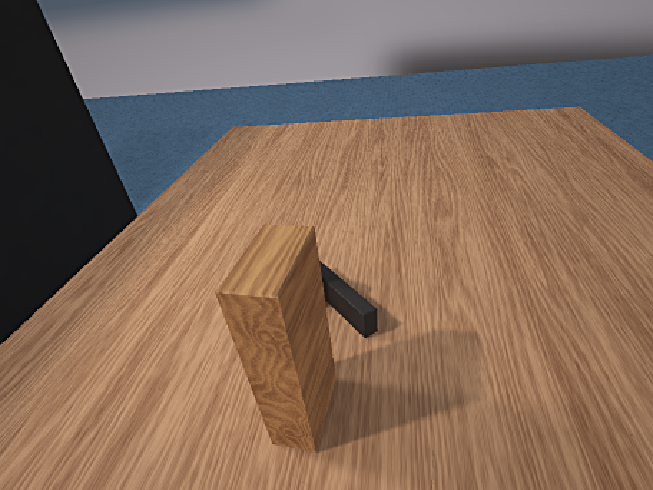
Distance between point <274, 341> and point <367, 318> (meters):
0.110 metres
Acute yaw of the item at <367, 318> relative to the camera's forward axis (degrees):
29 degrees
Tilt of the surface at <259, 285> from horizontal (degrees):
1 degree
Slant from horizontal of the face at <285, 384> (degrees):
90 degrees
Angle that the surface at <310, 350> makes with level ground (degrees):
90 degrees
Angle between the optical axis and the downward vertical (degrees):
57 degrees
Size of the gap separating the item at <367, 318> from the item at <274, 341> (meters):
0.037 metres
